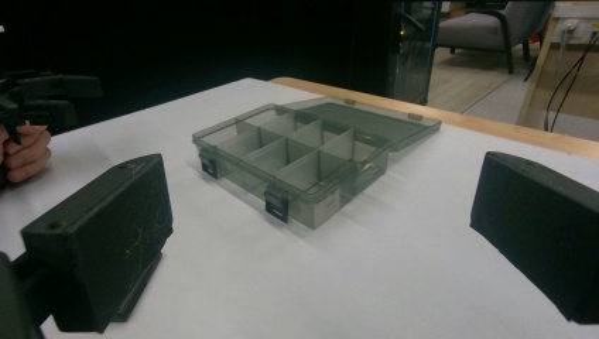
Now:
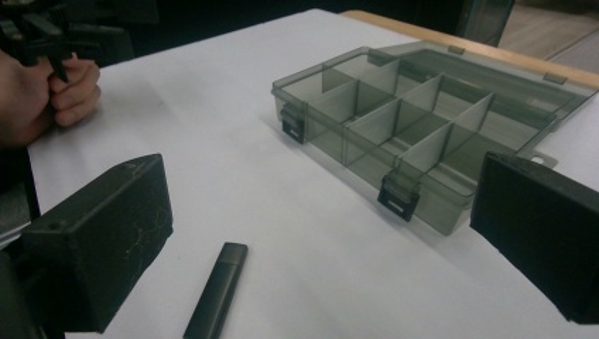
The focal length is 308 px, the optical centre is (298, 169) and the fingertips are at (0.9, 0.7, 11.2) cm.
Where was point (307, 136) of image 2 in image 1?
[220, 172]
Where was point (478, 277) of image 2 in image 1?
[330, 253]
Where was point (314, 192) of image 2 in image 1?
[221, 212]
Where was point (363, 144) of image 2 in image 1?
[250, 170]
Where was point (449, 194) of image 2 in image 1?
[302, 194]
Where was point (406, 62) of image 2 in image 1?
[300, 112]
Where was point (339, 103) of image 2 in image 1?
[246, 145]
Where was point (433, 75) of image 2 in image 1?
[315, 119]
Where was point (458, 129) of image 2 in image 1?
[324, 154]
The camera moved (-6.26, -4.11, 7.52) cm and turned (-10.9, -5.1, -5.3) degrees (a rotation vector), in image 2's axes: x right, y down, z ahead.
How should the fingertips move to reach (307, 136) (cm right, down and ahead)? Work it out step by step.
Same point in image 1: (220, 172)
Lens distortion: small
Without the rotation = (220, 172) rotated by (10.9, 5.1, 5.3) degrees = (250, 107)
Parallax in x = 250 - 307 = -57 px
Pixels from centre = 250 - 298 = -48 px
Depth = (focal length * move right - pixels from centre * move ahead) / parallax = (308 * (-6.26) - (-48) * 7.52) / (-57) = (-1928.08 - (-360.96)) / (-57) = -1567.12 / (-57) = 27.5 cm
Right of the camera = (x - centre x) * depth / focal length = (307 - 298) * 27.5 / 308 = 0.8 cm
Down from the camera = (y - centre y) * depth / focal length = (136 - 169) * 27.5 / 308 = -2.9 cm
Offset = (right, down, depth) - fingertips = (0.8, -2.9, 27.5) - (0.9, 0.7, 11.2) = (-0.1, -3.6, 16.3) cm
If I closed now, would that point be between the fingertips? no
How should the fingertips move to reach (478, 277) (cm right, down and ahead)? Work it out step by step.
Same point in image 1: (330, 253)
Lens distortion: small
Without the rotation = (330, 253) rotated by (10.9, 5.1, 5.3) degrees = (351, 197)
Parallax in x = 351 - 478 = -127 px
Pixels from centre = 351 - 298 = 53 px
Depth = (focal length * move right - pixels from centre * move ahead) / parallax = (308 * (-6.26) - 53 * 7.52) / (-127) = (-1928.08 - 398.56) / (-127) = -2326.64 / (-127) = 18.3 cm
Right of the camera = (x - centre x) * depth / focal length = (478 - 298) * 18.3 / 308 = 10.7 cm
Down from the camera = (y - centre y) * depth / focal length = (277 - 169) * 18.3 / 308 = 6.4 cm
Offset = (right, down, depth) - fingertips = (10.7, 6.4, 18.3) - (0.9, 0.7, 11.2) = (9.8, 5.7, 7.1) cm
If I closed now, would that point be between the fingertips? no
